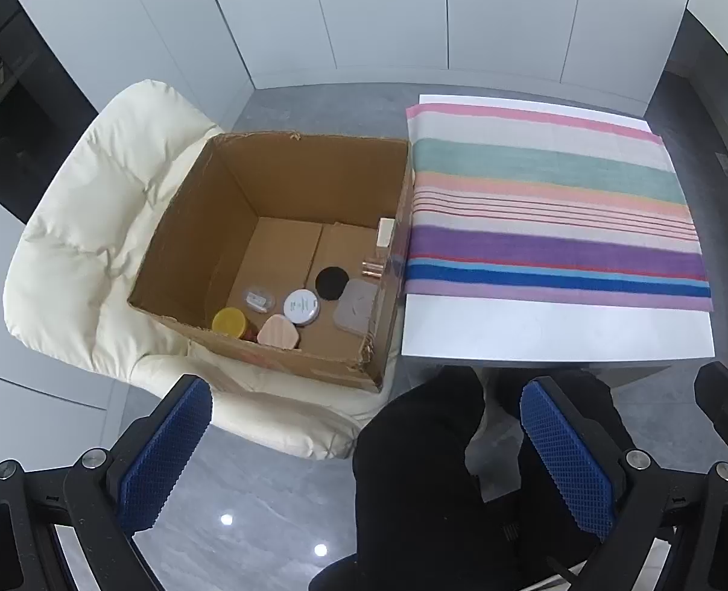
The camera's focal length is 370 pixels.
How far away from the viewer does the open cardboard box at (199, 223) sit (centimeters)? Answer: roughly 50.8 centimeters
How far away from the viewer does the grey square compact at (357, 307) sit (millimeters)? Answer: roughly 551 millimeters
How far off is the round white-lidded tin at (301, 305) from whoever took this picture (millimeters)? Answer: roughly 567 millimeters
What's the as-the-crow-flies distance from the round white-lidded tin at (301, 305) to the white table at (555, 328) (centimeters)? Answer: roughly 38.1 centimeters
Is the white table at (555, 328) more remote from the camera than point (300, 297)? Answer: nope
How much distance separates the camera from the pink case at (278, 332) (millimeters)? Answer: roughly 552 millimeters
